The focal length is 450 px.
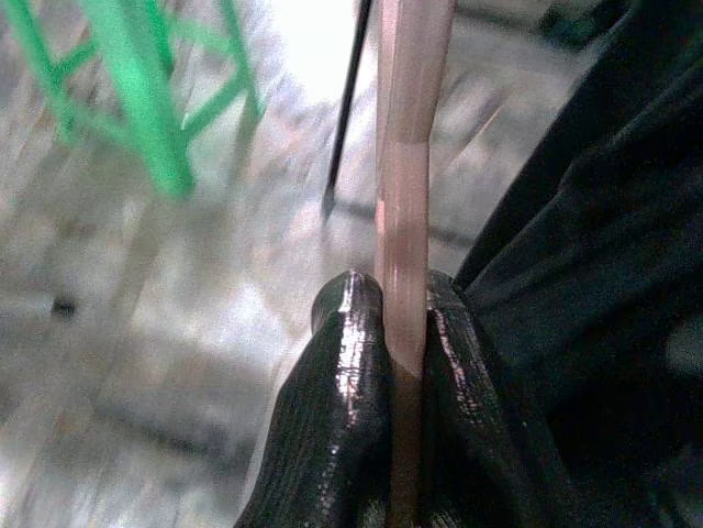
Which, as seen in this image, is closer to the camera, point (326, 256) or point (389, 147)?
point (389, 147)

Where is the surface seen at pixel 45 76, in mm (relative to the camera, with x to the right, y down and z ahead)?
(-550, -327, 798)

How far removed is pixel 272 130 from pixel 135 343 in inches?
21.02

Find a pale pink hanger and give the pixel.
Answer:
(404, 165)

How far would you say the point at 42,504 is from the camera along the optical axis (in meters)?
0.616

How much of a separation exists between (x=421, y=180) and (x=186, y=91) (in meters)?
1.110

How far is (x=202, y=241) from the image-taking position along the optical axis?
841 mm

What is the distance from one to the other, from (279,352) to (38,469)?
1.219ft

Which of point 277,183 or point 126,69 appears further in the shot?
point 277,183

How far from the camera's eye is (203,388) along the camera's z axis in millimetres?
713

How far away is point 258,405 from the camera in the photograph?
71.0cm

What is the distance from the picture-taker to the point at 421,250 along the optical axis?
6.9 centimetres

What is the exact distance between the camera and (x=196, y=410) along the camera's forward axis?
0.695m

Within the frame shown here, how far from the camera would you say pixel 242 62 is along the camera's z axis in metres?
0.889

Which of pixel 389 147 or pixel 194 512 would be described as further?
pixel 194 512

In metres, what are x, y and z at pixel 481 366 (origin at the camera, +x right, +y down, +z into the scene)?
(0.018, 0.015, 0.063)

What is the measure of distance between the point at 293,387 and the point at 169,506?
0.704 meters

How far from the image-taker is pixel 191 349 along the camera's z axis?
0.743m
